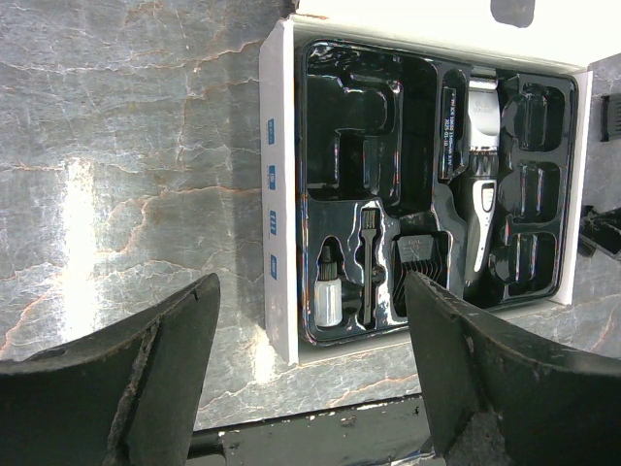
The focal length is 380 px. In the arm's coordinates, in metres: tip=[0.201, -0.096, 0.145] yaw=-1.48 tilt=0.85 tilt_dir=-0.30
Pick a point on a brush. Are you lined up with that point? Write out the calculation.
Brush: at (369, 262)
Spot straight below the gripper: (238, 241)
Error right in the image ≈ 0.079 m
Error up in the image ≈ -0.013 m
Image right, in the arm's axes = (cos(yaw), sin(yaw)) = (cos(-1.48), sin(-1.48)) = (0.091, -0.996)
Image up, in the arm's axes = (-sin(yaw), cos(yaw)) = (0.996, 0.091)
Move = error right × image right + error up × image up = 0.079 × (0.091, -0.996) + (-0.013) × (0.996, 0.091) = (-0.006, -0.080) m
New position = tip + move = (0.201, -0.096) + (-0.006, -0.080) = (0.195, -0.176) m
Distance to move = √((-0.006)² + (-0.080)²) = 0.080 m
Lined up (within 0.02 m)? 0.080 ≥ 0.02, so no
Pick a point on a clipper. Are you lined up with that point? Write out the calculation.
Clipper: at (480, 185)
Spot straight below the gripper: (238, 241)
Error right in the image ≈ 0.181 m
Error up in the image ≈ 0.039 m
Image right, in the arm's axes = (cos(yaw), sin(yaw)) = (cos(-1.48), sin(-1.48)) = (0.091, -0.996)
Image up, in the arm's axes = (-sin(yaw), cos(yaw)) = (0.996, 0.091)
Move = error right × image right + error up × image up = 0.181 × (0.091, -0.996) + 0.039 × (0.996, 0.091) = (0.055, -0.177) m
New position = tip + move = (0.201, -0.096) + (0.055, -0.177) = (0.256, -0.273) m
Distance to move = √(0.055² + (-0.177)²) = 0.185 m
Lined up (within 0.02 m)? 0.185 ≥ 0.02, so no
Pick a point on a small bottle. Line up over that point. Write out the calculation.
Small bottle: at (328, 291)
Spot straight below the gripper: (238, 241)
Error right in the image ≈ 0.048 m
Error up in the image ≈ -0.031 m
Image right, in the arm's axes = (cos(yaw), sin(yaw)) = (cos(-1.48), sin(-1.48)) = (0.091, -0.996)
Image up, in the arm's axes = (-sin(yaw), cos(yaw)) = (0.996, 0.091)
Move = error right × image right + error up × image up = 0.048 × (0.091, -0.996) + (-0.031) × (0.996, 0.091) = (-0.027, -0.051) m
New position = tip + move = (0.201, -0.096) + (-0.027, -0.051) = (0.174, -0.147) m
Distance to move = √((-0.027)² + (-0.051)²) = 0.058 m
Already lined up (within 0.02 m)? 0.058 ≥ 0.02, so no
